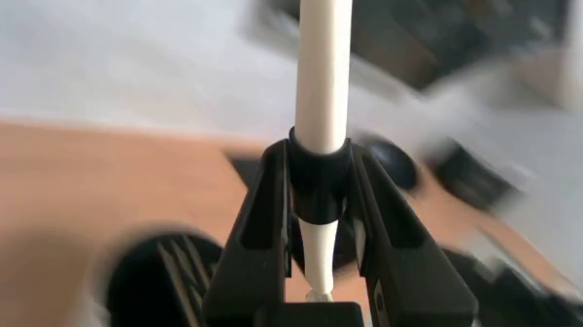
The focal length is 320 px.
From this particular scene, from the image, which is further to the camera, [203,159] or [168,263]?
[203,159]

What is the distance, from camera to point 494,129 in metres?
1.823

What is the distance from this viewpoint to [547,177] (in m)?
1.643

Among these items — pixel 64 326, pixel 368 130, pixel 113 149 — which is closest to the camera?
pixel 64 326

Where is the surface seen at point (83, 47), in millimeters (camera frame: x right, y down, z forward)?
(-392, -219, 594)

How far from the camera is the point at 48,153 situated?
1.862 feet

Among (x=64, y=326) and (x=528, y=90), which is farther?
(x=528, y=90)

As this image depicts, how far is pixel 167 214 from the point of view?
62.5 cm

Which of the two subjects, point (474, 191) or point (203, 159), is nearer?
point (203, 159)

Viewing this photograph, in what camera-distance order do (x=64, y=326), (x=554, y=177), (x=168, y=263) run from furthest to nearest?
(x=554, y=177), (x=64, y=326), (x=168, y=263)

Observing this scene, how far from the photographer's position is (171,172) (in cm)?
73.1

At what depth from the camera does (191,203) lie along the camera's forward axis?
694 mm

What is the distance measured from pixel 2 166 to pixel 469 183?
70.77 inches

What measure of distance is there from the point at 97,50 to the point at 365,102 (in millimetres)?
839

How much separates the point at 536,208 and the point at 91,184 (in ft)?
6.560

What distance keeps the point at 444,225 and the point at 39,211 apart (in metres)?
1.296

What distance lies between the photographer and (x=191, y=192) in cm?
72.0

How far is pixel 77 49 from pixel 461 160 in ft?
5.618

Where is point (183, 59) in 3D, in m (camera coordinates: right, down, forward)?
(-0.251, -0.240, 0.734)

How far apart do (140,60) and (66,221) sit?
0.363m

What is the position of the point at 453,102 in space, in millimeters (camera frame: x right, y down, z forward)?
(775, -294, 1512)

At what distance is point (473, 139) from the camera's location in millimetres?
1885

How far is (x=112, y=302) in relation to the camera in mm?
257
